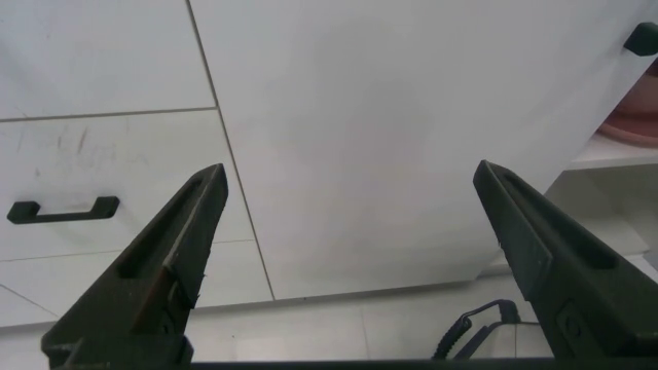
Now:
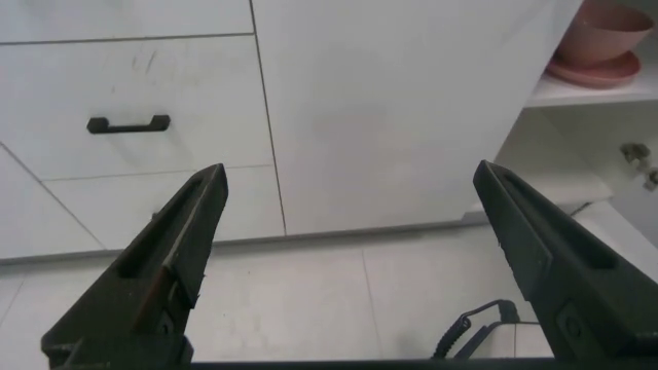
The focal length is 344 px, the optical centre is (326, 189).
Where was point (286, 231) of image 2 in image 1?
[274, 296]
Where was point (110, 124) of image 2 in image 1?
[41, 209]
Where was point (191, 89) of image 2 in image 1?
[141, 169]
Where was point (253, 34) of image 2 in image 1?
[215, 108]
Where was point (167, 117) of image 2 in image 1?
[114, 199]
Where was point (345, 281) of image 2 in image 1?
[343, 346]
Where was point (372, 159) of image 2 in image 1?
[374, 230]
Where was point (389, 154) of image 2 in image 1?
[394, 224]
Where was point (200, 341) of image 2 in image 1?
out of view
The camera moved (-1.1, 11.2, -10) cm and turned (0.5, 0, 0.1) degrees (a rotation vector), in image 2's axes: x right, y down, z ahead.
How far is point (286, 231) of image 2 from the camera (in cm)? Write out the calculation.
In image 1: (274, 296)
Lens distortion: small
Corrected for the turn = (274, 296) rotated by (-0.5, 0, -0.1) degrees = (274, 299)
Shift in y = 299 − 231 = 68 px
Pixels from centre = 299 − 189 = 110 px
Depth = (focal length × move down − pixels from centre × move ahead) ÷ shift = (344 × 11.2 − 110 × (-10)) ÷ 68 = (3852.8 − (-1100)) ÷ 68 = 4952.8 ÷ 68 = 72.8 cm
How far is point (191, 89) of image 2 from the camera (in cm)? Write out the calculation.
In image 1: (141, 169)
Lens distortion: small
Corrected for the turn = (141, 169) rotated by (-0.5, 0, -0.1) degrees = (141, 172)
Shift in y = 172 − 89 = 83 px
Pixels from centre = 172 − 189 = -17 px
Depth = (focal length × move down − pixels from centre × move ahead) ÷ shift = (344 × 11.2 − (-17) × (-10)) ÷ 83 = (3852.8 − 170) ÷ 83 = 3682.8 ÷ 83 = 44.4 cm
